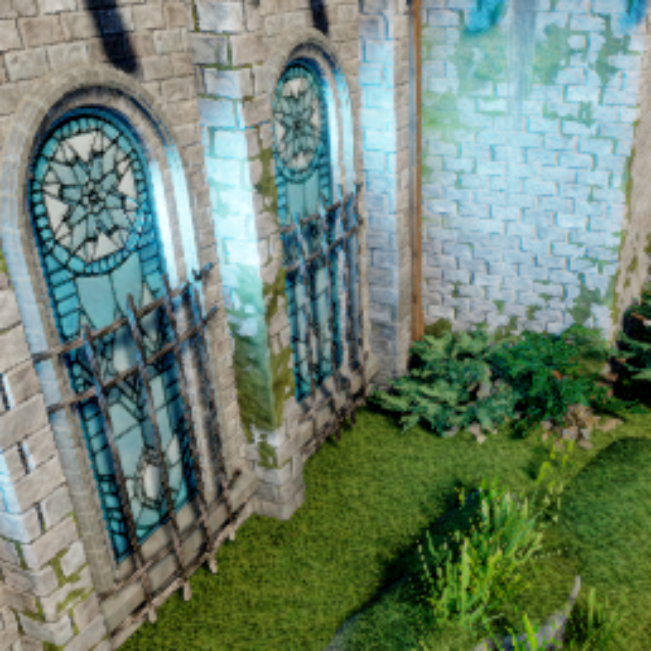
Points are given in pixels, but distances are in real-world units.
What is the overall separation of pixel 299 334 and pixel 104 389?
3385mm

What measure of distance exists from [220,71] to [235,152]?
639 mm

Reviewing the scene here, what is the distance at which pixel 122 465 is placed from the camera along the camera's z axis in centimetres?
711

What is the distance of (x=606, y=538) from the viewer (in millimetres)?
8179

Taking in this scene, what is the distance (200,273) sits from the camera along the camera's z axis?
23.9 ft

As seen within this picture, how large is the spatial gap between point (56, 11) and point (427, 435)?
6.38 meters

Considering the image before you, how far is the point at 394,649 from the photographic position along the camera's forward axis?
21.8ft

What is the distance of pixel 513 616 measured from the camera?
6.84 meters

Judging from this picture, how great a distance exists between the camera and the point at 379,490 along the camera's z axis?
9.20 m

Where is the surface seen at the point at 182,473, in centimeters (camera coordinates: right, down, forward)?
(-132, 145, 788)

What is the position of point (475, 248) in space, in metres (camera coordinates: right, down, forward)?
(2.11, -1.01, 11.05)

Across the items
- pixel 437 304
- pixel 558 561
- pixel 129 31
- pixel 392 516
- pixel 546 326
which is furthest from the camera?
pixel 437 304

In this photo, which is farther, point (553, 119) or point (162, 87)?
point (553, 119)

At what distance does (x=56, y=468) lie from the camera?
18.8ft

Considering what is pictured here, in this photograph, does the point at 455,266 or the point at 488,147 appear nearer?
the point at 488,147

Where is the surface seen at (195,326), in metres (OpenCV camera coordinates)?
(-1.08, 0.05, 7.26)

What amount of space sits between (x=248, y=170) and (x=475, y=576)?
4.07 m

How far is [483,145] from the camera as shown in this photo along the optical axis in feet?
34.4

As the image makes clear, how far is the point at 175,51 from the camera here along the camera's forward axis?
22.7 ft

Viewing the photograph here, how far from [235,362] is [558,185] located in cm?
481

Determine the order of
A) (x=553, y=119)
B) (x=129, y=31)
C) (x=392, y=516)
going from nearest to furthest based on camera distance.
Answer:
1. (x=129, y=31)
2. (x=392, y=516)
3. (x=553, y=119)

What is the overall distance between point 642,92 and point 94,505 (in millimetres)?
7490
